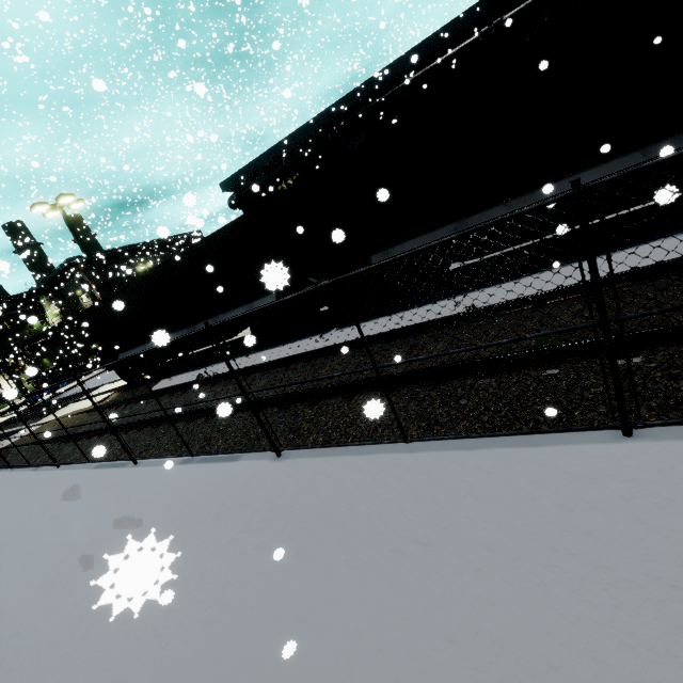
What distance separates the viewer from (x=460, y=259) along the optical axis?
7.92 m

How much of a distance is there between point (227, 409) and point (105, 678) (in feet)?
9.03

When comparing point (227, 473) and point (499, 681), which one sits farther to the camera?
point (227, 473)

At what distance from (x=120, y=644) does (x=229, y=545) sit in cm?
137

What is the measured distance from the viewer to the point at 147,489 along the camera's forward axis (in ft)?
19.3

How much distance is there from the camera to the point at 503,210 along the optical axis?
711 centimetres

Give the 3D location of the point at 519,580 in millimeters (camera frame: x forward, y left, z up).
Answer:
(2605, -1356, -1820)

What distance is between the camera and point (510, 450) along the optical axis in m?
3.38

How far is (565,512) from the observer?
2.80 metres

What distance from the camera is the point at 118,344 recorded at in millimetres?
15609

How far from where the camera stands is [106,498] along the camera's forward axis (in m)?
6.26

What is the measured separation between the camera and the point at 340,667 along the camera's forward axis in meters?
2.54

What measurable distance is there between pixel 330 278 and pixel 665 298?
6.90 m

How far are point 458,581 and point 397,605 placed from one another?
0.54 meters

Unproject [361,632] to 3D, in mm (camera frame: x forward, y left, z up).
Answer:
(2713, -157, -2310)

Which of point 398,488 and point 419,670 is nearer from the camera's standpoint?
point 419,670

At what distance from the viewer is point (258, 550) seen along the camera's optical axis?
153 inches

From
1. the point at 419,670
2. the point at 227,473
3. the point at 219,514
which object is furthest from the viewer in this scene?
the point at 227,473

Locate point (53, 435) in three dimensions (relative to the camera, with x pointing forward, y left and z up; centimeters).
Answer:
(1306, 1100, -361)

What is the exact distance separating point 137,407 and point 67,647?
909 cm

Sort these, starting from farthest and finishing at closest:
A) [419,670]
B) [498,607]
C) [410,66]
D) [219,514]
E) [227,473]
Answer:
[410,66]
[227,473]
[219,514]
[498,607]
[419,670]

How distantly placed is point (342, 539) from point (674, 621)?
101 inches
